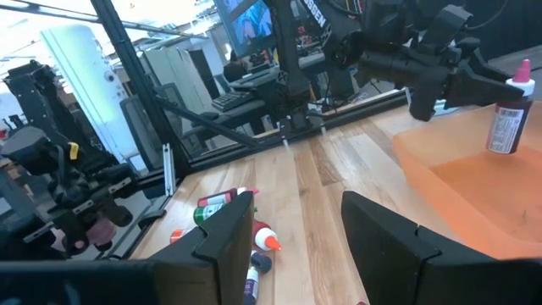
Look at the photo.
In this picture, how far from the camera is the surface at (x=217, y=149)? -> 86.5 centimeters
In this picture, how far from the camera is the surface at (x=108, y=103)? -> 372.8 centimeters
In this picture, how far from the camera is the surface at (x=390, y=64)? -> 39.5 centimeters
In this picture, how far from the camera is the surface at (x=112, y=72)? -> 377.3 centimeters
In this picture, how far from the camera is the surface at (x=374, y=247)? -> 7.9 centimeters
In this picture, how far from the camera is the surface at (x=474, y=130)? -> 37.6 centimeters
